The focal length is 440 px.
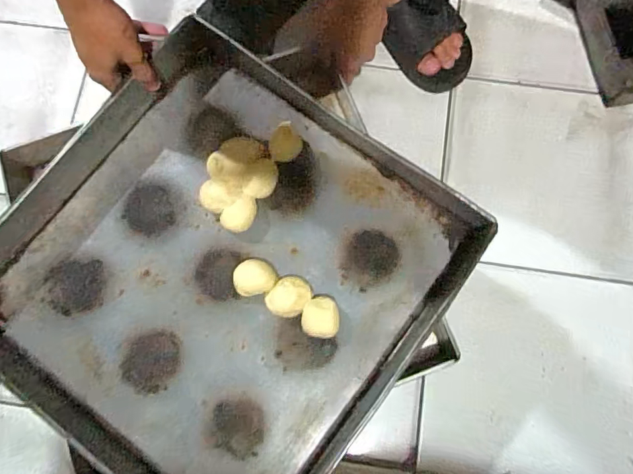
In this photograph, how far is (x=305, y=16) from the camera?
731mm

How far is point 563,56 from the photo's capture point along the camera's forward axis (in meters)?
0.721

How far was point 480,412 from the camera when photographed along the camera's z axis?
0.630 metres

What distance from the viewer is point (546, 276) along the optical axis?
2.200 ft

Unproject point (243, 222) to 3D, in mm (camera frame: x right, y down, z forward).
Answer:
(-89, -18, 530)

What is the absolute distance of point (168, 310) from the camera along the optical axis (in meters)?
0.528

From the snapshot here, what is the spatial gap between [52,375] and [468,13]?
813mm

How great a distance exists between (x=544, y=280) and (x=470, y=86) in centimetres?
33.2

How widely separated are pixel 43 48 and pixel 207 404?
647 mm

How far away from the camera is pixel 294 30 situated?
2.390 ft

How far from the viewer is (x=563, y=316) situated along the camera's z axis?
651 mm

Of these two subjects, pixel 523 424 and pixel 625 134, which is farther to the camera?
pixel 625 134

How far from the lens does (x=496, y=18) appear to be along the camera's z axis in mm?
730

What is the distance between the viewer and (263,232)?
1.779 ft

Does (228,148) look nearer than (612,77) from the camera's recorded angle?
Yes

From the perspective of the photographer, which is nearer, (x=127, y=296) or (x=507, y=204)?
(x=127, y=296)

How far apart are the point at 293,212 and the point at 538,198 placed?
409 millimetres

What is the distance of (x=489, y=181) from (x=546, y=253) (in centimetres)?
14.2

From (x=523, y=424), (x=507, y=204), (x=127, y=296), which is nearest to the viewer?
(x=127, y=296)

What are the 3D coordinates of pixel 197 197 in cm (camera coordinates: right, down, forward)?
(-15.2, -5.0, 55.4)

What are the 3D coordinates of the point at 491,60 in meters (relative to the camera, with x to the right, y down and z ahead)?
(0.291, -0.293, 0.724)

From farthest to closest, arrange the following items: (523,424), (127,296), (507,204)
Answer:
(507,204) > (523,424) > (127,296)

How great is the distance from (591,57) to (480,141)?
0.233m
